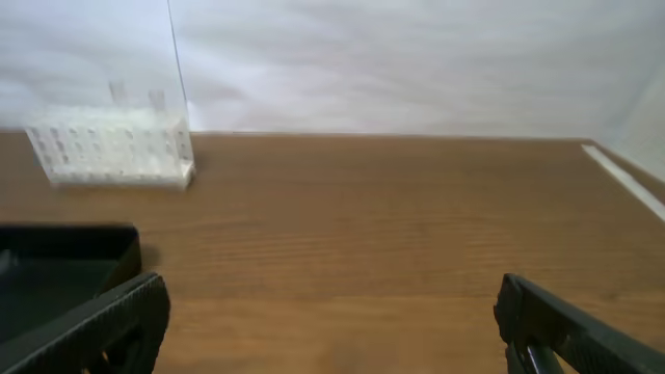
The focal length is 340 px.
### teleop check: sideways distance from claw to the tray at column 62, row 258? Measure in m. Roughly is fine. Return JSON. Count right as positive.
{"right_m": -0.27}

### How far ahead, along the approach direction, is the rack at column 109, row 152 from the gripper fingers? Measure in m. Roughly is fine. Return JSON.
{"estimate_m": 0.30}

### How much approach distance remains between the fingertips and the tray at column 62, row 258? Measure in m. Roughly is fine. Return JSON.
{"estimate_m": 0.15}

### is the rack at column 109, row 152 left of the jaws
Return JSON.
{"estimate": true}

